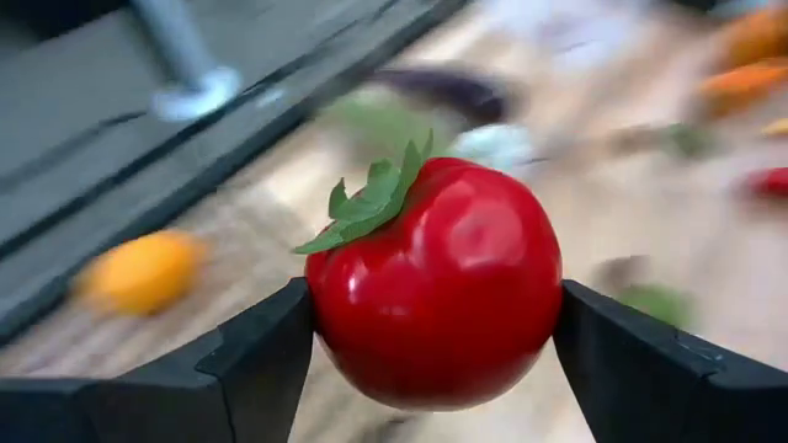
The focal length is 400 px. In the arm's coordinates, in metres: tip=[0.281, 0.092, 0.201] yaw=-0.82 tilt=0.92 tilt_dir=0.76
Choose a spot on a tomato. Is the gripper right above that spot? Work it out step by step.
Tomato: at (436, 293)
Going straight down, the gripper lands at: (434, 294)
Gap right in the picture ≈ -0.002 m
Gap up in the picture ≈ -0.011 m
Picture right, in the arm's axes = (cos(yaw), sin(yaw)) = (cos(-0.82), sin(-0.82)) = (0.682, -0.731)
Picture up, in the arm's axes = (-sin(yaw), cos(yaw)) = (0.731, 0.682)
Move = gap right × picture right + gap up × picture up = -0.002 × (0.682, -0.731) + (-0.011) × (0.731, 0.682) = (-0.009, -0.006) m
Goal = tip + move = (0.281, 0.092) + (-0.009, -0.006) = (0.272, 0.086) m
Length of the move = √((-0.009)² + (-0.006)²) = 0.011 m
Lined up (within 0.02 m)? 0.011 < 0.02, so yes
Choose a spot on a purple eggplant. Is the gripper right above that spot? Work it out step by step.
Purple eggplant: at (456, 87)
Going straight down, the gripper lands at: (434, 294)
Gap right in the picture ≈ 0.048 m
Gap up in the picture ≈ 0.300 m
Picture right, in the arm's axes = (cos(yaw), sin(yaw)) = (cos(-0.82), sin(-0.82)) = (0.682, -0.731)
Picture up, in the arm's axes = (-sin(yaw), cos(yaw)) = (0.731, 0.682)
Move = gap right × picture right + gap up × picture up = 0.048 × (0.682, -0.731) + 0.300 × (0.731, 0.682) = (0.252, 0.170) m
Goal = tip + move = (0.281, 0.092) + (0.252, 0.170) = (0.533, 0.262) m
Length of the move = √(0.252² + 0.170²) = 0.304 m
Lined up (within 0.02 m)? 0.304 ≥ 0.02, so no
